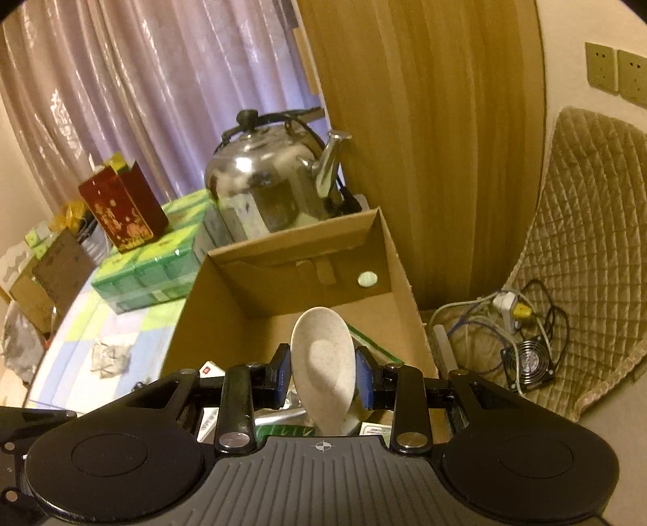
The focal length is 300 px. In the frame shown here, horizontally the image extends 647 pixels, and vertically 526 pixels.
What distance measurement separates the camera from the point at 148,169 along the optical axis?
1277mm

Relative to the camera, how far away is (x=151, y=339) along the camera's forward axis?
0.449 meters

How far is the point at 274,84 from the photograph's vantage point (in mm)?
1118

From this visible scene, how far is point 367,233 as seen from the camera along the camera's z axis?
327mm

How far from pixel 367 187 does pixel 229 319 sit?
0.402 m

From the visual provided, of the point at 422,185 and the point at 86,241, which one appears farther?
the point at 86,241

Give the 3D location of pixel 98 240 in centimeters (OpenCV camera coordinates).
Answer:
(-123.2, -21.6, 132.7)

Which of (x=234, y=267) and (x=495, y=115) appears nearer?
(x=234, y=267)

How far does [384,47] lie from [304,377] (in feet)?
1.800

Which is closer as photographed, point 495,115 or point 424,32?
point 424,32

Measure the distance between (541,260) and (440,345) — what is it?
12.19 inches

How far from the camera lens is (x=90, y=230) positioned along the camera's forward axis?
126.3 centimetres

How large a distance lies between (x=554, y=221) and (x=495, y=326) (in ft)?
0.904

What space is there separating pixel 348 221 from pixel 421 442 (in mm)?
277

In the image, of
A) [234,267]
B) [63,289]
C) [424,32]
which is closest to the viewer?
[234,267]

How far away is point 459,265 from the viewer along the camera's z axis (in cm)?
75.7

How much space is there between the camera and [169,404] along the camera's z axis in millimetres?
65

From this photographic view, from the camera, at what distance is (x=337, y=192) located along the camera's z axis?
0.474m

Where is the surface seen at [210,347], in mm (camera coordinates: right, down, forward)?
(-121, 73, 307)

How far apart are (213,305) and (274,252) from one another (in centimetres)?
9.4

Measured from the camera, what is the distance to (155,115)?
1.137m

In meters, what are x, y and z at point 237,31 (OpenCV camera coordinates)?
(-0.364, -1.072, 0.940)

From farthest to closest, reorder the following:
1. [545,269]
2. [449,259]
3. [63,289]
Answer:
[63,289]
[449,259]
[545,269]
